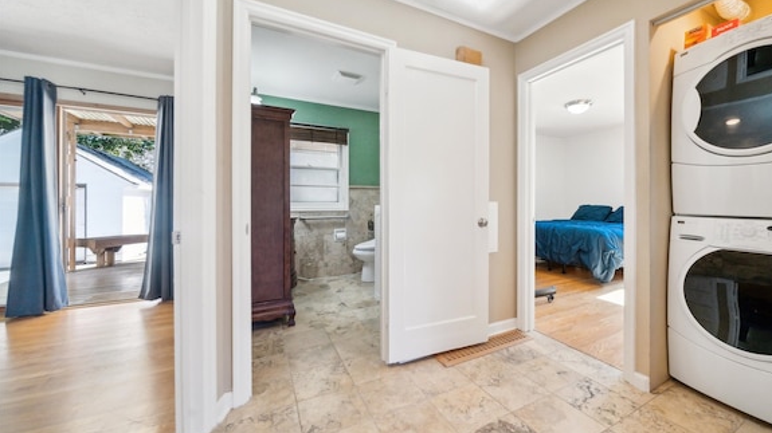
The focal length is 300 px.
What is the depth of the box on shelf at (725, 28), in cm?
155.8
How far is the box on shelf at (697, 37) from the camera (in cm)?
166.9
